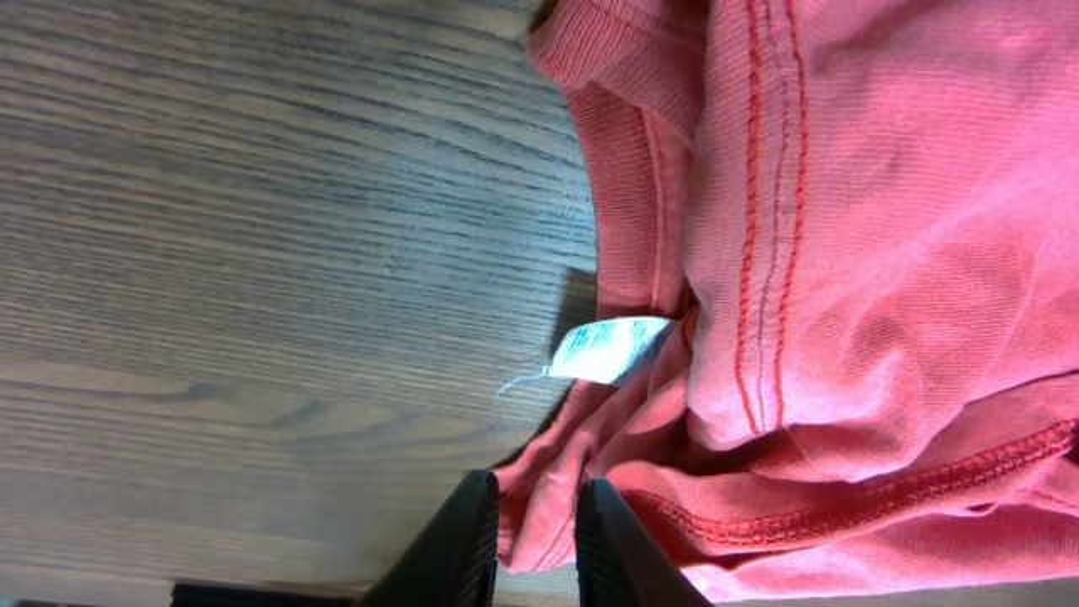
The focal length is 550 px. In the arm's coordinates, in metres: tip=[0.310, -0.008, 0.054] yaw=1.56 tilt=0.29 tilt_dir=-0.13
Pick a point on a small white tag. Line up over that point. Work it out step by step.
Small white tag: pixel (609, 346)
Where the gripper would land: (548, 270)
Gap right in the image: about 0.018 m
Gap up in the image: about -0.023 m
Image right, in the arm's axes = (cos(yaw), sin(yaw)) = (cos(1.56), sin(1.56)) = (0.011, 1.000)
Image up, in the arm's axes = (-sin(yaw), cos(yaw)) = (-1.000, 0.011)
Move = gap right * image right + gap up * image up = 0.018 * (0.011, 1.000) + (-0.023) * (-1.000, 0.011) = (0.023, 0.018) m
New position = tip + move = (0.310, -0.008) + (0.023, 0.018) = (0.333, 0.010) m
Length of the move = sqrt(0.023^2 + 0.018^2) = 0.029 m
Lined up before moving (within 0.02 m)? 0.029 >= 0.02, so no
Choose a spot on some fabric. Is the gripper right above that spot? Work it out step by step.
Fabric: pixel (830, 140)
Where the gripper would land: (548, 270)
Gap right in the image: about 0.046 m
Gap up in the image: about 0.049 m
Image right, in the arm's axes = (cos(yaw), sin(yaw)) = (cos(1.56), sin(1.56)) = (0.011, 1.000)
Image up, in the arm's axes = (-sin(yaw), cos(yaw)) = (-1.000, 0.011)
Move = gap right * image right + gap up * image up = 0.046 * (0.011, 1.000) + 0.049 * (-1.000, 0.011) = (-0.048, 0.047) m
New position = tip + move = (0.310, -0.008) + (-0.048, 0.047) = (0.262, 0.039) m
Length of the move = sqrt((-0.048)^2 + 0.047^2) = 0.067 m
Lined up (within 0.02 m)? 0.067 >= 0.02, so no
